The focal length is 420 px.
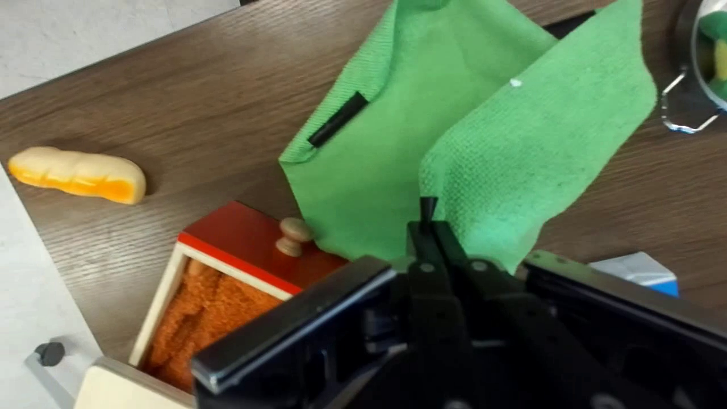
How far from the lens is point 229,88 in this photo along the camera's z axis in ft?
1.026

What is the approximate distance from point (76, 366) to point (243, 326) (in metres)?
1.625

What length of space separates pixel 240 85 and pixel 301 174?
3.15 inches

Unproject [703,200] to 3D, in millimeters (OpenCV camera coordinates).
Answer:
(244, -4, 300)

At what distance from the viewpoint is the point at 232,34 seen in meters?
0.302

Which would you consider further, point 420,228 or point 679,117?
point 679,117

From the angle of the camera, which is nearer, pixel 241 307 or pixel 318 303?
pixel 318 303

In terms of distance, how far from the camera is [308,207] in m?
0.314

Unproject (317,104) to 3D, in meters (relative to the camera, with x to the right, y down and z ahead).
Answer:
(-0.035, -0.076, 0.309)

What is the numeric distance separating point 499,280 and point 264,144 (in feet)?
0.794

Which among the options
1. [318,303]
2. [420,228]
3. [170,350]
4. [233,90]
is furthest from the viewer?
[233,90]

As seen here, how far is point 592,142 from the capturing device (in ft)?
0.639

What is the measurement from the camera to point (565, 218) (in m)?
0.315

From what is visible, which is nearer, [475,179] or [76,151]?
[475,179]

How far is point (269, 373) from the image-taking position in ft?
0.283

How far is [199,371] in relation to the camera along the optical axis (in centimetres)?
8.5

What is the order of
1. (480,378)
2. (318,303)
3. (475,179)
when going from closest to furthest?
(480,378) → (318,303) → (475,179)

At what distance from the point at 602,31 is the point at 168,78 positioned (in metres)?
0.286

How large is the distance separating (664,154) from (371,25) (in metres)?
0.225

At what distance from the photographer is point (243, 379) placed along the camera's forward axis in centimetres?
8.3

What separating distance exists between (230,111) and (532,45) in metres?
0.217

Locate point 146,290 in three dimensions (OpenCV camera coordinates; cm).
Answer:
(-19.3, 7.5, 36.9)

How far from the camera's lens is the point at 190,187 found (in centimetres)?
33.8
